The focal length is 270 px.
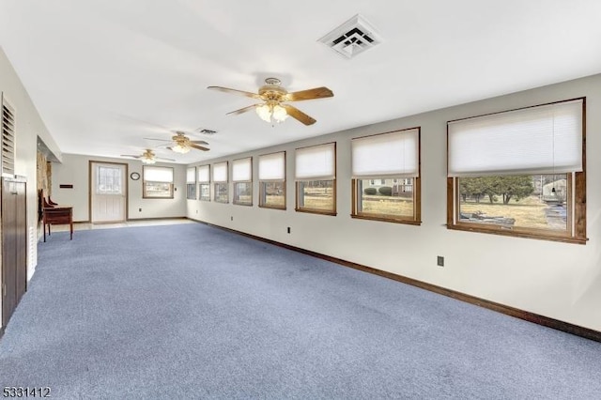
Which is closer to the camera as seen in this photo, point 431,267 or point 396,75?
point 396,75

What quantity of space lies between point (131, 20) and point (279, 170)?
4522 mm

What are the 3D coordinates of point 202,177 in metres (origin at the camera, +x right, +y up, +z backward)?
(-3.60, 0.81, -9.86)

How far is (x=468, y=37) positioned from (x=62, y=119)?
571 cm

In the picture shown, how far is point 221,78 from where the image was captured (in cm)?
266

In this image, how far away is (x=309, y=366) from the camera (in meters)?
1.95

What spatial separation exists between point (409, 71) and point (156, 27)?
2101mm

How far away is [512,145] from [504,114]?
36cm

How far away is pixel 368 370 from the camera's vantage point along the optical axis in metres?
1.92

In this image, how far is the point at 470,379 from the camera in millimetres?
1843

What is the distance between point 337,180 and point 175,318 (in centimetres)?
330

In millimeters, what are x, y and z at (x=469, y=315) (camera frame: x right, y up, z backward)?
(1776, -1222, -2832)

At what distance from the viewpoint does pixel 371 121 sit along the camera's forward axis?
13.6ft

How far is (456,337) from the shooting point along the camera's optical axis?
2389 mm

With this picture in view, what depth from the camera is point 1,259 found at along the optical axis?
7.47ft

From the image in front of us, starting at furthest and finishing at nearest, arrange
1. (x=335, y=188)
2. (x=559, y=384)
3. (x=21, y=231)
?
(x=335, y=188), (x=21, y=231), (x=559, y=384)

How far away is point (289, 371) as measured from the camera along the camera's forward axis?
1892 mm

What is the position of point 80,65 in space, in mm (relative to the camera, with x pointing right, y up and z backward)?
(-2001, 1224, -2441)

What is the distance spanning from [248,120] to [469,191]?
3.28 meters

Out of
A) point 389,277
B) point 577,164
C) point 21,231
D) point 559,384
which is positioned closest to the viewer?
point 559,384

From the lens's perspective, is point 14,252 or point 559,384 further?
point 14,252

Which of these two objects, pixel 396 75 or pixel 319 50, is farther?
pixel 396 75

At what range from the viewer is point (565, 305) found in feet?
8.38
